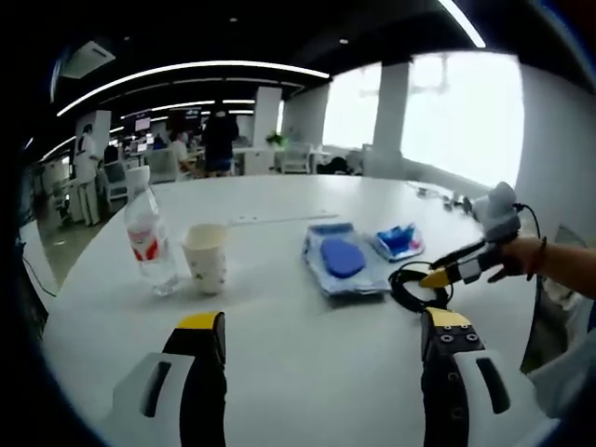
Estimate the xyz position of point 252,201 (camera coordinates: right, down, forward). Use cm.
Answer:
(-20.6, -8.6, 59.7)

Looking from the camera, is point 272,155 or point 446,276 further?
point 272,155

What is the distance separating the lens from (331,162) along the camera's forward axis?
2.67 m

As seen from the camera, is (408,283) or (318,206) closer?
(408,283)

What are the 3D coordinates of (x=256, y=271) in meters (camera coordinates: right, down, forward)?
(-0.098, 0.068, 0.299)

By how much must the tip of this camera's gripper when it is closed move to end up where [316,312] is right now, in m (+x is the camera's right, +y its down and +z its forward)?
(0.000, 0.057, 0.115)

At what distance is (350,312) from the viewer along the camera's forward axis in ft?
0.80

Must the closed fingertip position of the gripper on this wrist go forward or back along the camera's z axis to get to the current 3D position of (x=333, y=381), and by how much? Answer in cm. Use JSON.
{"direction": "forward", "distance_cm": 2.8}

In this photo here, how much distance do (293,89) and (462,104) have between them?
5114mm

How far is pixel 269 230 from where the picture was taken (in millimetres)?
436

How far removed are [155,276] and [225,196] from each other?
48.5 centimetres

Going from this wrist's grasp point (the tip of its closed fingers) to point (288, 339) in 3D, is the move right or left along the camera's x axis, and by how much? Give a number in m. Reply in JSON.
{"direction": "left", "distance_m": 0.031}

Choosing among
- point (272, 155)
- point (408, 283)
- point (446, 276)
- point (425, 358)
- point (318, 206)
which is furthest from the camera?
point (272, 155)

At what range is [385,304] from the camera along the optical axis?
0.26 m

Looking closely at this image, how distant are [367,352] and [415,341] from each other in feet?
0.23

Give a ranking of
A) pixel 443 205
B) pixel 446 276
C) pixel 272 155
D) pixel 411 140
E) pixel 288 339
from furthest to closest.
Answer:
pixel 272 155 > pixel 411 140 > pixel 443 205 > pixel 446 276 > pixel 288 339

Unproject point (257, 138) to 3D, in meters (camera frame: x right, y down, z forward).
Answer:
(-1.681, -2.513, 4.906)

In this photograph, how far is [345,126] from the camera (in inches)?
141.66

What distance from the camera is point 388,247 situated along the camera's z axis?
15.47 inches

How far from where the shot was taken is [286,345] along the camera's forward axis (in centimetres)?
18.9

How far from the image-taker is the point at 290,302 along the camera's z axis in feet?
0.82

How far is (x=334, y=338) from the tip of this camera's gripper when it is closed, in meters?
0.11

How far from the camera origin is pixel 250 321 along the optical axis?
21.0 centimetres

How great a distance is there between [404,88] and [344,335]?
3.18 meters

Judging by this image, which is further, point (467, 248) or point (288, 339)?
point (467, 248)

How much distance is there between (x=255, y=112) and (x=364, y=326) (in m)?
5.79

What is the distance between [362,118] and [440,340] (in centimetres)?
376.9
